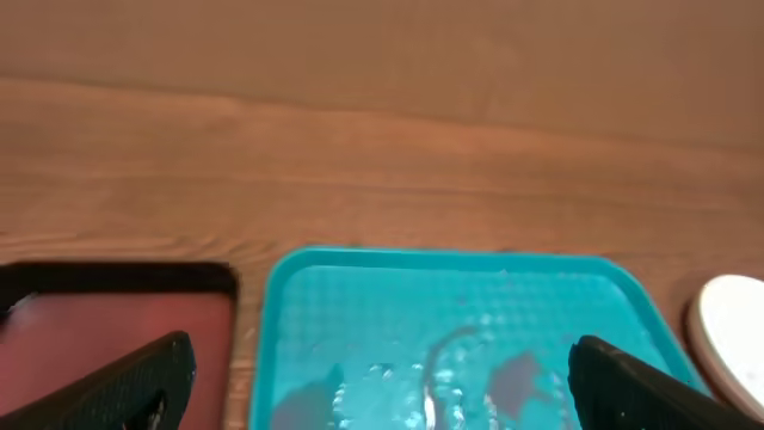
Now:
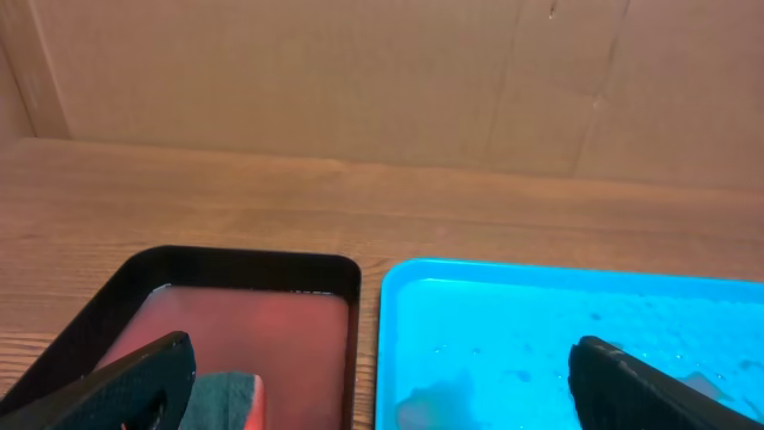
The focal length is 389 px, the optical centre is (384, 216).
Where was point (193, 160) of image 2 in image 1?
[54, 100]
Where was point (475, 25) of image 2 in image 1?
out of view
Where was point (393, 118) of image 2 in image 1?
[294, 56]
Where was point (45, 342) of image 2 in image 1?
out of view
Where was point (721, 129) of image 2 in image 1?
[622, 85]
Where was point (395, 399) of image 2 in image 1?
[270, 403]
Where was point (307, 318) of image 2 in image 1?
[190, 323]
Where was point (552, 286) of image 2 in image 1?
[430, 268]
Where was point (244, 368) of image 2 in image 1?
hidden
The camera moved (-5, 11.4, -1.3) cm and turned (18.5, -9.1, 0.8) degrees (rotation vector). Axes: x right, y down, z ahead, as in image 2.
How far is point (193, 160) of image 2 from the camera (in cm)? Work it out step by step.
Same point in image 1: (54, 100)
Lens distortion: small
Corrected for the turn = (54, 100) rotated by (-18.5, 9.1, -0.8) degrees = (157, 238)
Parallax in y = 238 - 160 = 78 px
Pixels from centre = 238 - 216 = 22 px
Depth = (focal length * move down - pixels from centre * move ahead) / parallax = (389 * 11.4 - 22 * (-1.3)) / 78 = (4434.6 - (-28.6)) / 78 = 4463.2 / 78 = 57.2 cm
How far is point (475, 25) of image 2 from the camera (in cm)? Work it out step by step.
Same point in image 1: out of view, so can't triangulate
Depth by eye ~ 53.1 cm
